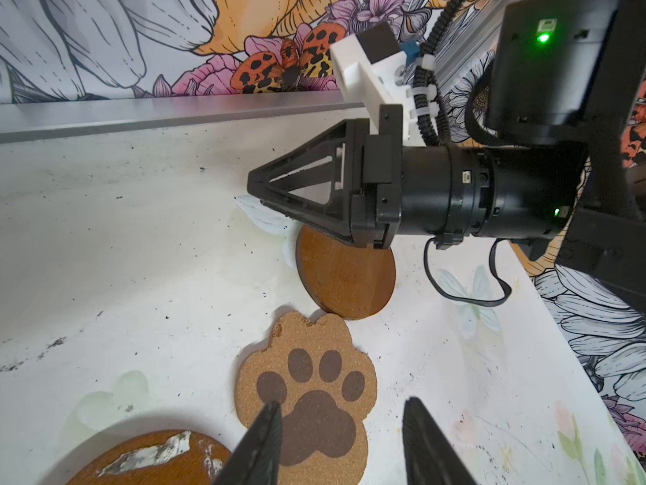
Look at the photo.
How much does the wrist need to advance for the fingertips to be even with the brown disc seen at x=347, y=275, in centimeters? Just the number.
17.9
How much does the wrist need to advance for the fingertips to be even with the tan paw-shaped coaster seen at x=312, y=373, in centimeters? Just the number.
10.7
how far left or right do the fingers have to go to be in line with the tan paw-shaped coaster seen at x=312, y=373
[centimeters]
left: 2.3
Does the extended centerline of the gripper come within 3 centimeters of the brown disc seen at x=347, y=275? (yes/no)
No.
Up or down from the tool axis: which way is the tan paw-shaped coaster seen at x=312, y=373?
down
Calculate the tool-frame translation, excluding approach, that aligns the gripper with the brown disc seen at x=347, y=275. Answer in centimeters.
right: 0.6, down: 5.9
